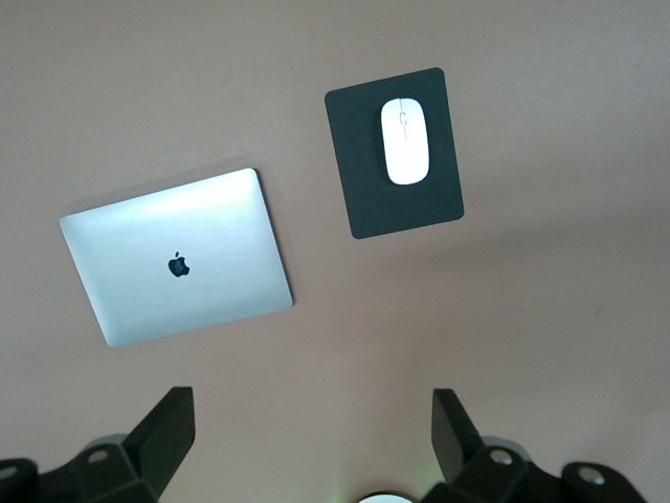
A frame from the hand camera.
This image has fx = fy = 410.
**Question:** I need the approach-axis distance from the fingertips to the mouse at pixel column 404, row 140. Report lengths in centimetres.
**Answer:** 39.4

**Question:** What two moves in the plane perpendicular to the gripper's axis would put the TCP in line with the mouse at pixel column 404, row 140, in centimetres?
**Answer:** right: 9.8 / up: 18.2

